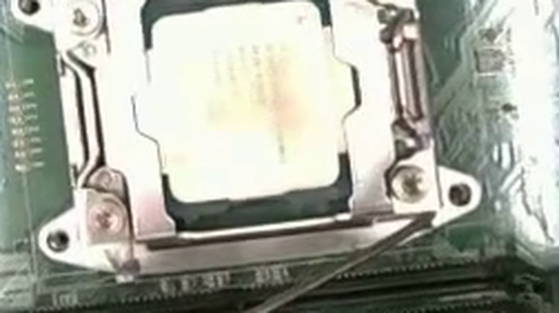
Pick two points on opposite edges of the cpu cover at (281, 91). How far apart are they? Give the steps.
Physical size ≈ 8.2 cm
Endpoints: (65, 117), (424, 74)
Size in the image = √((424 - 65)² + (117 - 74)²) = 362 px
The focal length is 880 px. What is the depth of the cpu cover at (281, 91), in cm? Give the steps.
Depth = focal length · physical size / size in the image = 880 · 8.2 / 362 = 19.9 cm
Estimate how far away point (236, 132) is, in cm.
19.8
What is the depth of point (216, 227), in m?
0.202
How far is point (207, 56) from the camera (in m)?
0.199
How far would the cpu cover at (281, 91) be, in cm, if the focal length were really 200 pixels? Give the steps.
Depth = focal length · physical size / size in the image = 200 · 8.2 / 362 = 4.5 cm
